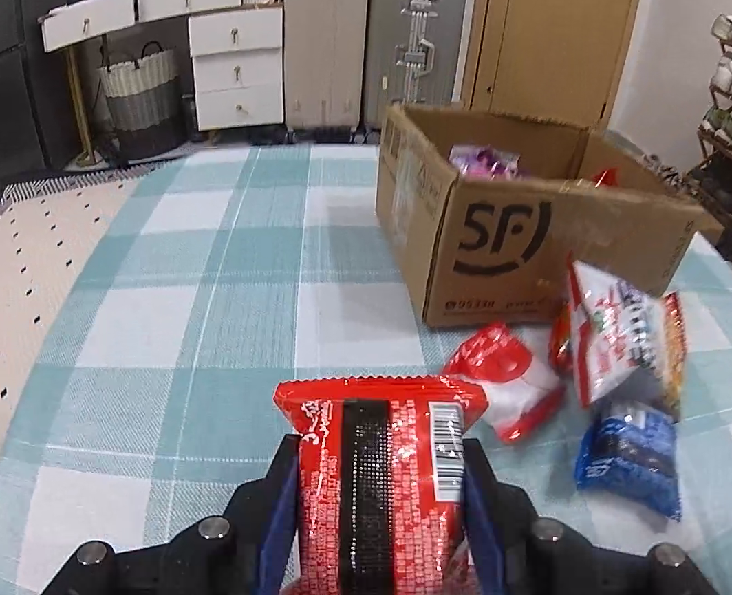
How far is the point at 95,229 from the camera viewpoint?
1.45 meters

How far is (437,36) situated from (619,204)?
1854mm

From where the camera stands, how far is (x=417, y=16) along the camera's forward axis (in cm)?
162.4

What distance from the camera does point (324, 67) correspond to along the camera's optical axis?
5.842 ft

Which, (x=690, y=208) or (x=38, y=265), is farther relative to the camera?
(x=38, y=265)

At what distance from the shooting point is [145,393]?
0.26 meters

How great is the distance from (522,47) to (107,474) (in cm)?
314.5

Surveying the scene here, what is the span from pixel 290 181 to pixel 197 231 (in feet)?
0.46

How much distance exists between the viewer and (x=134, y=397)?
25.9 cm

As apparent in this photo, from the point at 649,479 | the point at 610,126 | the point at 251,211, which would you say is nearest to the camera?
the point at 649,479

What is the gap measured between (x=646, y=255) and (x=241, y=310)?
33.4 cm

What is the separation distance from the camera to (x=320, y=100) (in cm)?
189.7

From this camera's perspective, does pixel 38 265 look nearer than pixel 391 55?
Yes

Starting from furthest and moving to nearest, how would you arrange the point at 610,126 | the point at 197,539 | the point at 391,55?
the point at 610,126
the point at 391,55
the point at 197,539

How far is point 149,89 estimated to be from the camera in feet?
5.62

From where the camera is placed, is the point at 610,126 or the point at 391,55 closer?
the point at 391,55

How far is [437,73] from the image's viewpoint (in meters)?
1.84

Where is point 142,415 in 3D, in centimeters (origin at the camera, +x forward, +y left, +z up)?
(24.9, 15.2, -7.6)

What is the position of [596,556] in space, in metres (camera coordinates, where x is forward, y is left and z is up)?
(0.059, -0.043, -0.047)

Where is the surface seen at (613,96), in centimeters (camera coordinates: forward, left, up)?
(268.0, -192.6, 165.7)

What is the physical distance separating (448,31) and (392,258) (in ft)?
5.96

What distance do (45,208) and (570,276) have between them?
222.5cm

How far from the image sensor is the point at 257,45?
5.459 feet
